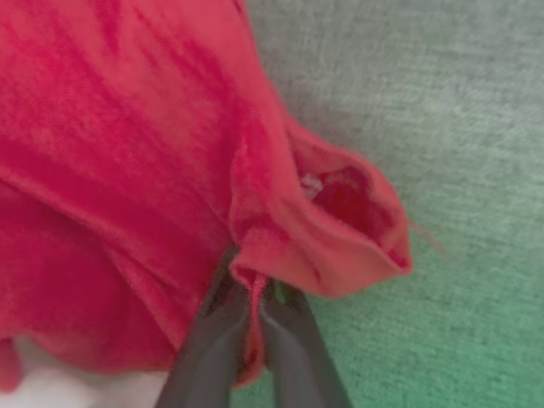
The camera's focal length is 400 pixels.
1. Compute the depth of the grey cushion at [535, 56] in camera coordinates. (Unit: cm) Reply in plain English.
In camera coordinates, the grey cushion at [535, 56] has a depth of 7.6 cm.
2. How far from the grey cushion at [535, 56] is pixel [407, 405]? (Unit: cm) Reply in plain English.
The distance separating pixel [407, 405] and the grey cushion at [535, 56] is roughly 8.0 cm.
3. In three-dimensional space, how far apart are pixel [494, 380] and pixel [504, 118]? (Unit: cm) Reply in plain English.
The 3D distance between pixel [494, 380] and pixel [504, 118] comes to 5.7 cm.
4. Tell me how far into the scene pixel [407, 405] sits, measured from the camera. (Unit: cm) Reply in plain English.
The z-distance from the camera to pixel [407, 405] is 9.8 cm.
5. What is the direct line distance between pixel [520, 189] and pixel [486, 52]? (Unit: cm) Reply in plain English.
The Euclidean distance from pixel [520, 189] to pixel [486, 52] measures 2.8 cm.
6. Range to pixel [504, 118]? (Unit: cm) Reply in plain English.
In this image, the depth of pixel [504, 118] is roughly 8.0 cm.
